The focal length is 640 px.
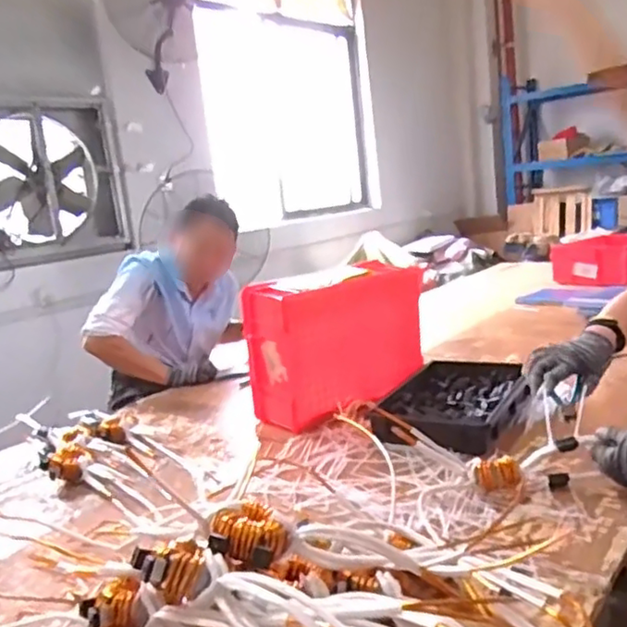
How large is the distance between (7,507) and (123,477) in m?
0.193

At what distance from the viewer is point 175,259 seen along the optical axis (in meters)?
1.669

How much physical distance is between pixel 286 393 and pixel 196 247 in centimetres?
58.7

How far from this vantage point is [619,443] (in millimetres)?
901

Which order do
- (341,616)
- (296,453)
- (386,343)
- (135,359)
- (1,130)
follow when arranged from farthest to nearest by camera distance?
(1,130) → (135,359) → (386,343) → (296,453) → (341,616)

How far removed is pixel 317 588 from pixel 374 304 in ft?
2.421

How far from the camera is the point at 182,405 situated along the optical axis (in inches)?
59.68

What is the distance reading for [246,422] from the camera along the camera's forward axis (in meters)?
1.347

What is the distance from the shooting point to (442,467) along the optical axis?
1.036m

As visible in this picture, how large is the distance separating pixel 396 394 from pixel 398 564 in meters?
0.607

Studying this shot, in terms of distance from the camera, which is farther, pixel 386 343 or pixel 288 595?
pixel 386 343

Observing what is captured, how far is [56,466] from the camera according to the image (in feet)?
3.733

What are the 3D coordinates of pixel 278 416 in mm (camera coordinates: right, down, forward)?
(-69, 204, 1268)

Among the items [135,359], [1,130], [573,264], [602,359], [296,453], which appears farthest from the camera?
[1,130]

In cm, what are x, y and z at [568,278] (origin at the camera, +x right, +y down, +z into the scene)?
(94.0, -12.8, 236.0)

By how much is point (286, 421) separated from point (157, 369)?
1.749 ft

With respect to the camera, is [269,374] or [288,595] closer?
[288,595]

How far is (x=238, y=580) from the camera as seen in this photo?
56.8 centimetres

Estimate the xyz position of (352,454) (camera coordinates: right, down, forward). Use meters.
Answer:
(0.070, 0.251, 1.139)

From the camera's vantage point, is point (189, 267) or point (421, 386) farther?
point (189, 267)

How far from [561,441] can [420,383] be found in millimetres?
448

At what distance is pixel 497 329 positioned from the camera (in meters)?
1.876

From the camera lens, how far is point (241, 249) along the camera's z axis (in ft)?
9.429
